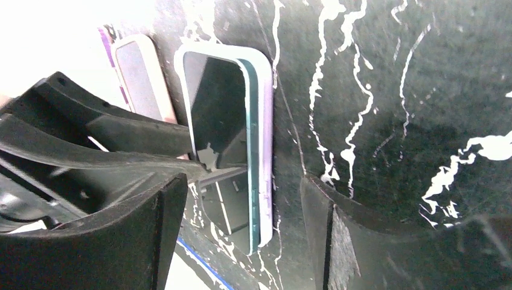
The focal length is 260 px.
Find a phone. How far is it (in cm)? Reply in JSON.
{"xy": [224, 72], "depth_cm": 15.3}
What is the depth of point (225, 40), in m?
0.16
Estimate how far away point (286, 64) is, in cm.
13.6
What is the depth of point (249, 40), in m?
0.15
